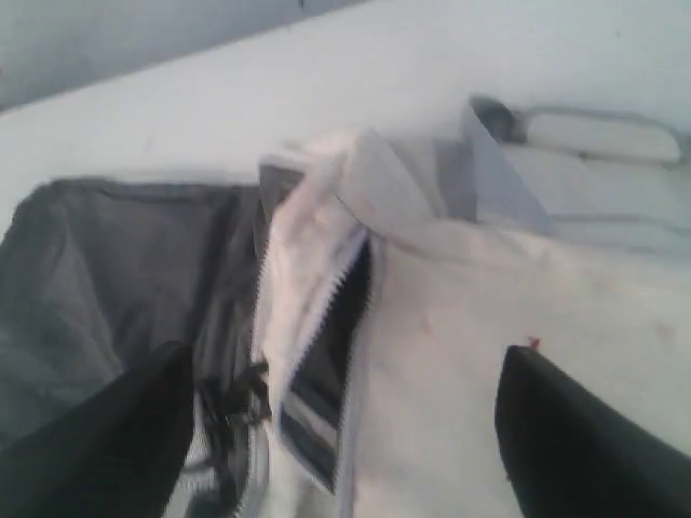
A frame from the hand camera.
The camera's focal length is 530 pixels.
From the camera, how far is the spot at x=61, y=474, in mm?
Estimated at 67 millimeters.
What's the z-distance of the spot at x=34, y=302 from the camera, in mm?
It's 351 millimeters away.
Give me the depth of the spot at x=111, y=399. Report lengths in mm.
The spot at x=111, y=399 sits about 87 millimeters away.
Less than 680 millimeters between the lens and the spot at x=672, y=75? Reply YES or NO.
YES
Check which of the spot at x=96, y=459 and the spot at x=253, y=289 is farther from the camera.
It's the spot at x=253, y=289.
